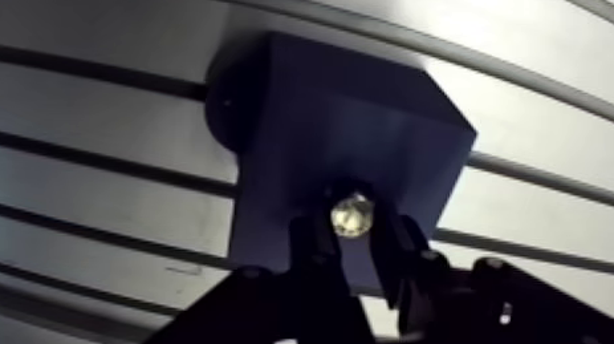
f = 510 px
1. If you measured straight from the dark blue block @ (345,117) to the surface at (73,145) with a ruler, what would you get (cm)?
15.3 cm
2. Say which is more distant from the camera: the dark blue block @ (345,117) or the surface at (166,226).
the surface at (166,226)
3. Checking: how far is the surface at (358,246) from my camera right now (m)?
0.189 m
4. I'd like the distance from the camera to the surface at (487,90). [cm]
23.9 cm
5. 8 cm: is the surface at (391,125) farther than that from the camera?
yes
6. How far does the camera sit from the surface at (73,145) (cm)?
24.3 cm
